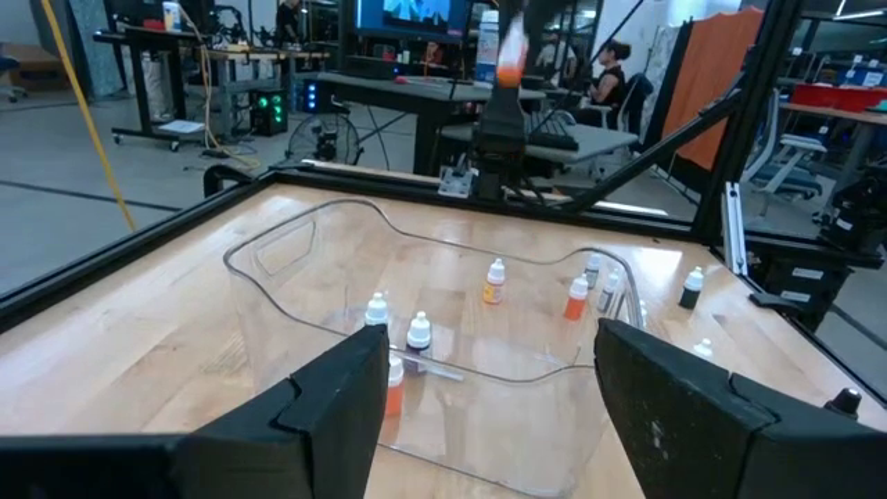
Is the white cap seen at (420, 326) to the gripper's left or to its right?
Left
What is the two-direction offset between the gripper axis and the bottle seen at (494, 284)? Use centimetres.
Right 4.1 centimetres and down 14.8 centimetres
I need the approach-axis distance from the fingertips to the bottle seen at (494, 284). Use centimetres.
36.4 centimetres
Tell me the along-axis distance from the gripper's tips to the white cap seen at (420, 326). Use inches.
8.4 inches
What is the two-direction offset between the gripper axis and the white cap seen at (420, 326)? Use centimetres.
Left 3.2 centimetres and down 11.7 centimetres
